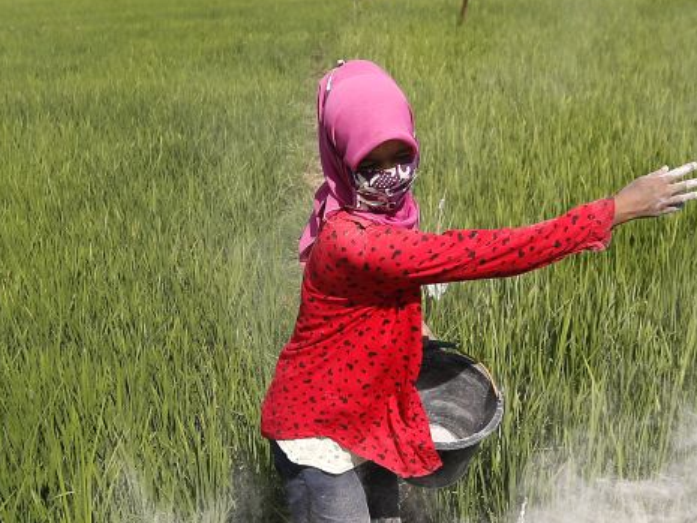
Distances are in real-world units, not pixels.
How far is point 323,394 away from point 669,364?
1075 mm

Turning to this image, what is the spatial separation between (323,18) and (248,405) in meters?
9.85

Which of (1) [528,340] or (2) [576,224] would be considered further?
(1) [528,340]

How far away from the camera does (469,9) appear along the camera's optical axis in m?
11.0

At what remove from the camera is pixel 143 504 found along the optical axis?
74.6 inches

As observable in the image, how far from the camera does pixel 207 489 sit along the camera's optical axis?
6.55 ft

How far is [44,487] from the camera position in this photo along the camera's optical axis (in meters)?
1.99

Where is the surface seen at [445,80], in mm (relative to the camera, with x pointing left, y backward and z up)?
(-729, -6182, 1314)

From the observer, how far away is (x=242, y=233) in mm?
3659

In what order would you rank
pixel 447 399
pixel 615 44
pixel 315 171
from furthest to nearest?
pixel 615 44 > pixel 315 171 > pixel 447 399

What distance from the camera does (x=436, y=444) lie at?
63.3 inches

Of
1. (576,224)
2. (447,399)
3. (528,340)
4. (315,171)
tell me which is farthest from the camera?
(315,171)

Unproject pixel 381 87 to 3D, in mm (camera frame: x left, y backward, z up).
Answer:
(-61, -1405, 282)

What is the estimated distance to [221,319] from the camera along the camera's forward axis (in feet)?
9.08

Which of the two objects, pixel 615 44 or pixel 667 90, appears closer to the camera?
pixel 667 90

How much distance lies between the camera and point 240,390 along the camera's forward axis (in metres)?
2.31

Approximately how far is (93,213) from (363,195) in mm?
2538

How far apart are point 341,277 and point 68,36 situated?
1036 cm

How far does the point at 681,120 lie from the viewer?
4493 millimetres

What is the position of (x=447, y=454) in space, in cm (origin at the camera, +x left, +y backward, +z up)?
(-20, -165, -38)

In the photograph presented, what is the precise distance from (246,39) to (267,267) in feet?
22.5

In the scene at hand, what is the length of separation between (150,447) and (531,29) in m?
7.83

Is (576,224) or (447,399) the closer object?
(576,224)
